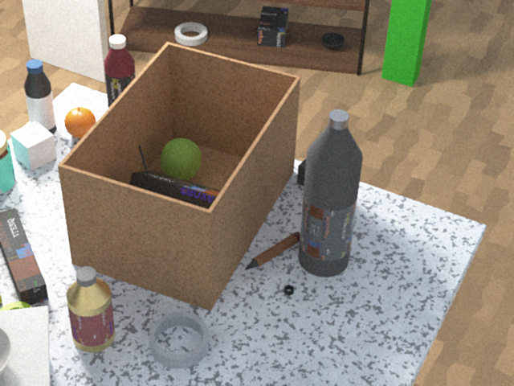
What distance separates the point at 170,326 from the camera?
1.55m

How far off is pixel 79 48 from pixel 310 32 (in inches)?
32.55

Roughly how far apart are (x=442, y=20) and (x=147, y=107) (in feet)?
6.79

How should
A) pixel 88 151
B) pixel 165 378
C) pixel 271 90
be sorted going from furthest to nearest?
pixel 271 90 > pixel 88 151 > pixel 165 378

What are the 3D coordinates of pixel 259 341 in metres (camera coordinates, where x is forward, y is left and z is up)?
(1.536, -0.004, -0.235)

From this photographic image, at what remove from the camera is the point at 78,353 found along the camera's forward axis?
4.946 feet

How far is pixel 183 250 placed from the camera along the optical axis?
4.954 feet

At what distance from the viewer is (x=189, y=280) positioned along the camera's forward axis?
155.1cm

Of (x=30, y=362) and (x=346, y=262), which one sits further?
(x=346, y=262)

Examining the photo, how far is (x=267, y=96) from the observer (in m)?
1.74

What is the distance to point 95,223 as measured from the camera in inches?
61.21

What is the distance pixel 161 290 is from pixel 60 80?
177.1 centimetres

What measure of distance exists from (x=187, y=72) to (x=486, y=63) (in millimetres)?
1840

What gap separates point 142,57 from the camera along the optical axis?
10.914ft

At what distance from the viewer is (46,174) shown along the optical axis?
5.957 feet

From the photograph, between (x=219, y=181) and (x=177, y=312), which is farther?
(x=219, y=181)

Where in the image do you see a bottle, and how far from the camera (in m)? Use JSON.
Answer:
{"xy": [90, 311], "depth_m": 1.446}

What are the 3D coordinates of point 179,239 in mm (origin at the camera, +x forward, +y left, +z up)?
(1497, 120, -71)

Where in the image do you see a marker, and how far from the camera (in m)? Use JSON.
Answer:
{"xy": [274, 251], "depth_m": 1.662}
